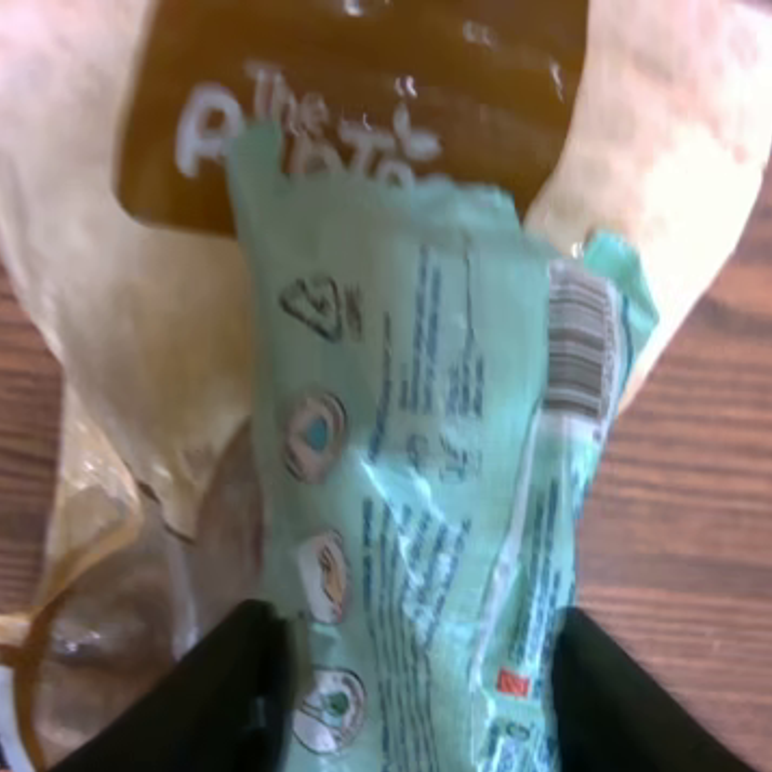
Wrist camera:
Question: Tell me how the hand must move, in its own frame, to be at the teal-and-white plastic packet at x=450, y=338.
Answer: 0.6 cm to the right, then 3.9 cm up, then 1.3 cm forward.

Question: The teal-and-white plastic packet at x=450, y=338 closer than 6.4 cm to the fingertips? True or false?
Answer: True.

